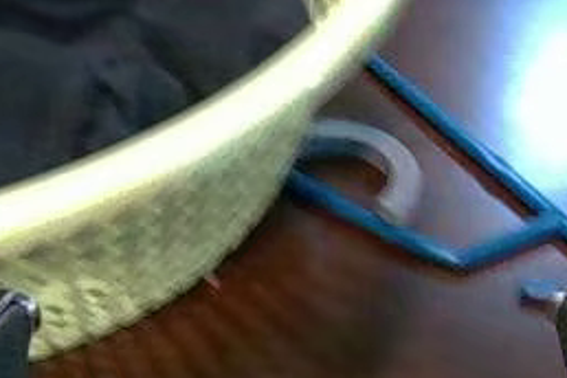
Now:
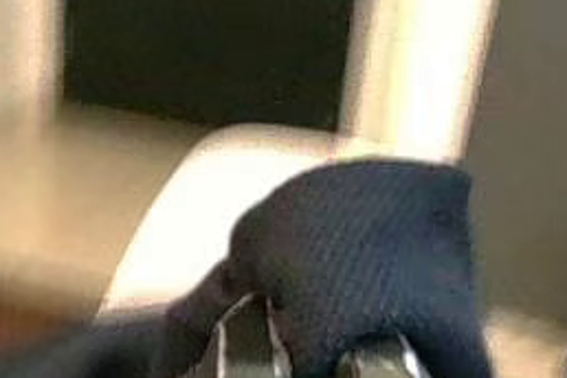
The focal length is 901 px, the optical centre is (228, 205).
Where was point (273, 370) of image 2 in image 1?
on the gripper
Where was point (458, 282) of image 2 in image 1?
on the gripper
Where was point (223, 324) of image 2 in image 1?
on the gripper
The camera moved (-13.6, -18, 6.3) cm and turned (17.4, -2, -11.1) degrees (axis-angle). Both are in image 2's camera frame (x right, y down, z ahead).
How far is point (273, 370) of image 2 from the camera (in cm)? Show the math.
In image 1: it moves with the camera, so can't triangulate
Estimated depth ~ 8.5 cm
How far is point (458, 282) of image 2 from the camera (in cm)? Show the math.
In image 1: it moves with the camera, so can't triangulate
Estimated depth ~ 9.6 cm
